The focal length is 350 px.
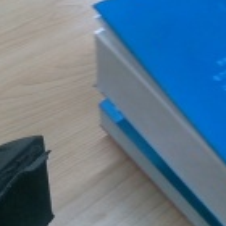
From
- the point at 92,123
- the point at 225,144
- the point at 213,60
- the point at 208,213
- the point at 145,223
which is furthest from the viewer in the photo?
the point at 92,123

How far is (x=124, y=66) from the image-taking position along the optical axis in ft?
0.544

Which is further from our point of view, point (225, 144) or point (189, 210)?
point (189, 210)

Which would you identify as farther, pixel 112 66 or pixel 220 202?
pixel 112 66

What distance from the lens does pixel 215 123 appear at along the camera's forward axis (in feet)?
0.461

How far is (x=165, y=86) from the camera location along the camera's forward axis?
0.493ft

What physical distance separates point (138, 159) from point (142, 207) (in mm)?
33

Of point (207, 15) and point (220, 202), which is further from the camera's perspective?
point (207, 15)

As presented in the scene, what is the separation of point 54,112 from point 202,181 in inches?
5.84

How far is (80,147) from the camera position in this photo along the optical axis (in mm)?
254

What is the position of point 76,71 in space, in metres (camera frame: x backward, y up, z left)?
(-0.293, 0.033, 0.028)

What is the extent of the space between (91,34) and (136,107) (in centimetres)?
15.9

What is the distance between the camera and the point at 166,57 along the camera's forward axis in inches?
6.27

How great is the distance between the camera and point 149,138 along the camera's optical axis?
17.7 cm

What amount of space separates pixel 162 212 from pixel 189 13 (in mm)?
125

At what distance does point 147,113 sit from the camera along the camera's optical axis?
0.549 feet

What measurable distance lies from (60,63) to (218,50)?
0.164 meters

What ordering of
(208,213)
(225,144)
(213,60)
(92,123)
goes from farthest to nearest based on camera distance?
(92,123)
(208,213)
(213,60)
(225,144)

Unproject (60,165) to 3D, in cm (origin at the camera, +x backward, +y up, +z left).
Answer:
(-24.7, -3.6, 3.5)

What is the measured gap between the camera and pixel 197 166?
0.496 feet

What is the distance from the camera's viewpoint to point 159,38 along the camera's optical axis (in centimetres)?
16.6

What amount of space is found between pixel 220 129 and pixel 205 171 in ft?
0.067

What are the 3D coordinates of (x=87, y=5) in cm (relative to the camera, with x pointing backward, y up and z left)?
(-33.7, 9.9, 2.2)
